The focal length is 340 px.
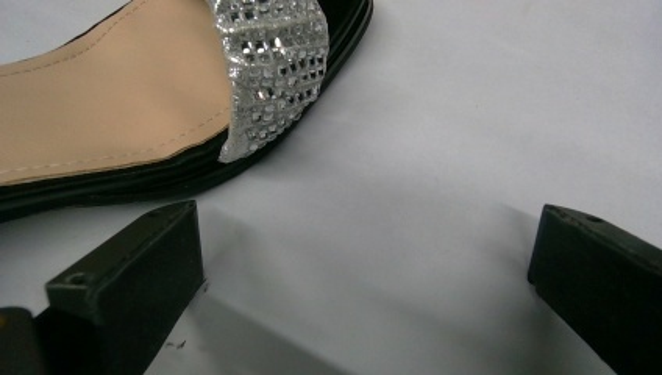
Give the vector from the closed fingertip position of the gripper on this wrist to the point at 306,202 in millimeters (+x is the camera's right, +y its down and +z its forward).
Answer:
(-16, -2, -3)

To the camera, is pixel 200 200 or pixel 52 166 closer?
pixel 52 166

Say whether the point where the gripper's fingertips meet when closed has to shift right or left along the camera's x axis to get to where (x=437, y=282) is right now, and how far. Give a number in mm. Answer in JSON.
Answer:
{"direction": "right", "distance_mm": 22}

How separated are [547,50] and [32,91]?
18.2 centimetres

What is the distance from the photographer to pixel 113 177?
0.086 meters

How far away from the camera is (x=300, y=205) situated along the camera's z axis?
109 mm

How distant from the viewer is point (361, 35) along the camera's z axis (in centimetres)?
13.9

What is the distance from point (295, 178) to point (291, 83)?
3.5 cm

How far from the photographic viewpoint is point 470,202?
4.28 inches

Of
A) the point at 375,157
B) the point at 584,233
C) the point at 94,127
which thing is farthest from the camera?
the point at 375,157

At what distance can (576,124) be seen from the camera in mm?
122

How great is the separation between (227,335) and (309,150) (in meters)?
0.062

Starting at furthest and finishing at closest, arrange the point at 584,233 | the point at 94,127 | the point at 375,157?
the point at 375,157 → the point at 94,127 → the point at 584,233

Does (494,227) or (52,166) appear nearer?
(52,166)

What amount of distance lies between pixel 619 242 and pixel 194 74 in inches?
4.67

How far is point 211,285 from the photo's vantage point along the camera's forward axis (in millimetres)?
98

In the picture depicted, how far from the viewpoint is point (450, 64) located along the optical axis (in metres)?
0.135

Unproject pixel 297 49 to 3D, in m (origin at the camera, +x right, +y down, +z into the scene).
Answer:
(-0.008, -0.034, 0.084)

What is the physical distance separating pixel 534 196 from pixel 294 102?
0.082 m

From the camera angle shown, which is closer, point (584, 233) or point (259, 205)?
point (584, 233)

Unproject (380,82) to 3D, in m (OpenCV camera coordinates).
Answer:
(0.019, -0.041, 0.131)

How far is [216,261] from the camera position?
0.101m

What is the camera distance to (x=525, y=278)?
9.8 centimetres

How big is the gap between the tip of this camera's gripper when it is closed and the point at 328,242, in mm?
17

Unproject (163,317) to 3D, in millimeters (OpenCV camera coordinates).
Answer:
(-32, 25, 65)

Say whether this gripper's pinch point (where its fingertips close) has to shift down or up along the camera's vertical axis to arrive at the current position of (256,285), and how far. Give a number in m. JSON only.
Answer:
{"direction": "down", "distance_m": 0.022}

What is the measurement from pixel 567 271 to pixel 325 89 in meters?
0.095
